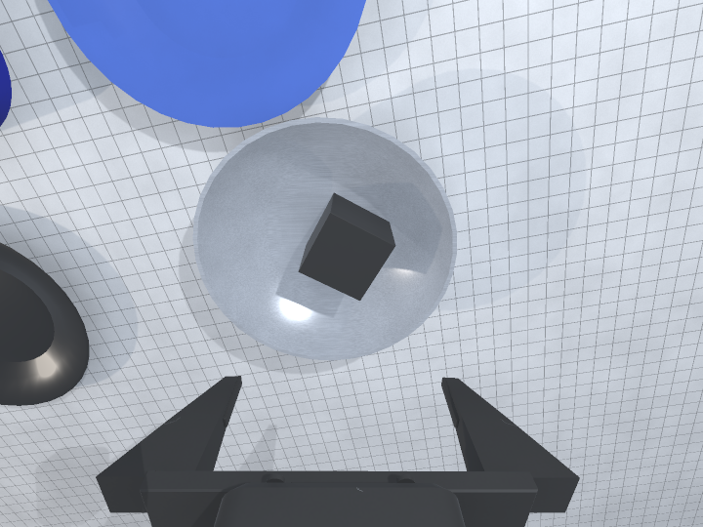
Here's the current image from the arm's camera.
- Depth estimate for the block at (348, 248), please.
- About 25.6 cm
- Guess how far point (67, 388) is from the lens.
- About 35.8 cm
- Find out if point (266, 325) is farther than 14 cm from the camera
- Yes
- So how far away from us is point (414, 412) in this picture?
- About 39.7 cm
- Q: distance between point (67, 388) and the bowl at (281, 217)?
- About 27.1 cm
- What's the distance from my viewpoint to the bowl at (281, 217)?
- About 30.0 cm
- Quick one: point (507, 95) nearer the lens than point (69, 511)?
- Yes
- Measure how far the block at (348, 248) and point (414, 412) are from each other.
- About 22.9 cm
